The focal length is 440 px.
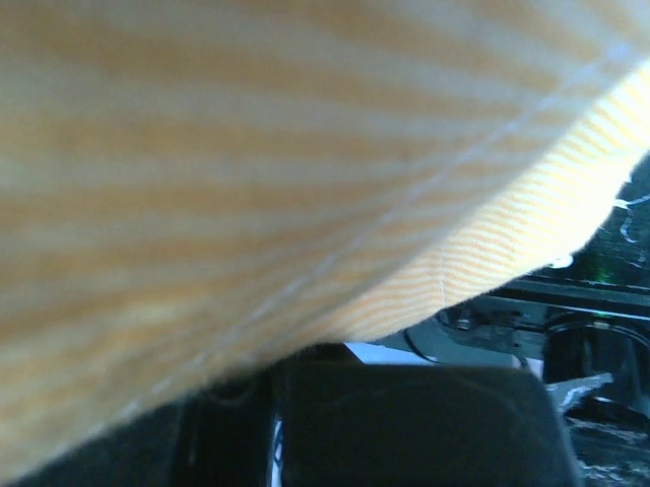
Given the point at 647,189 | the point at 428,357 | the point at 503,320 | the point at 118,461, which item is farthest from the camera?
the point at 428,357

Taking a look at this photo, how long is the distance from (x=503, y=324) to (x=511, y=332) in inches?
0.40

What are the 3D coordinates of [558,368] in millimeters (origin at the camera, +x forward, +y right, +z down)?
(274, 145, 78)

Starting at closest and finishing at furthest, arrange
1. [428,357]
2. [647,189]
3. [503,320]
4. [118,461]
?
[118,461] < [647,189] < [503,320] < [428,357]

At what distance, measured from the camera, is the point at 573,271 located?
10.75 inches

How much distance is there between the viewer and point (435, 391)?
0.107 ft

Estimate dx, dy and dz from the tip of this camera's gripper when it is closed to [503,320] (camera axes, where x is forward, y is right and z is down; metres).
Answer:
(0.177, 0.143, 0.037)

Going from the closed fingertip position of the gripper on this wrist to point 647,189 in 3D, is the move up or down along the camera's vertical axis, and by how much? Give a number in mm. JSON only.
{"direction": "up", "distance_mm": 46}

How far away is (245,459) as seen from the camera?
5.5 centimetres

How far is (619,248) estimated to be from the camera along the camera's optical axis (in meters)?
0.248

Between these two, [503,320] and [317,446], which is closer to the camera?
[317,446]

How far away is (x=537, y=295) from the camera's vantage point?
0.975 feet

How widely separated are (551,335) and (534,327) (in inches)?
0.77

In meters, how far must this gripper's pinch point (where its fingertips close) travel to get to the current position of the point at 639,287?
0.229

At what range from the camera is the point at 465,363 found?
0.389 m

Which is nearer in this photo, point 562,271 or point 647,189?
point 647,189

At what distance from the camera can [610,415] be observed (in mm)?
242

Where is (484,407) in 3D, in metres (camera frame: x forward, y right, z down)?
(0.032, 0.012, 0.012)

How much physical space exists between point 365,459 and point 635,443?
242 mm

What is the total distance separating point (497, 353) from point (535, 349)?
1.34 inches

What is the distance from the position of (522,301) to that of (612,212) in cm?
9.0

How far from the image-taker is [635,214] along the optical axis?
0.230 meters

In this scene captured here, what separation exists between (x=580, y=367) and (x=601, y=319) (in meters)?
0.036

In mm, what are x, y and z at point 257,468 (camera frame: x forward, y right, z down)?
(59, -9, 31)

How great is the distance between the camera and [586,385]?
0.251m

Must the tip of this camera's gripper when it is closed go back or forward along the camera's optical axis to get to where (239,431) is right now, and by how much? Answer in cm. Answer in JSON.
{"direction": "back", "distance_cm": 10.0}
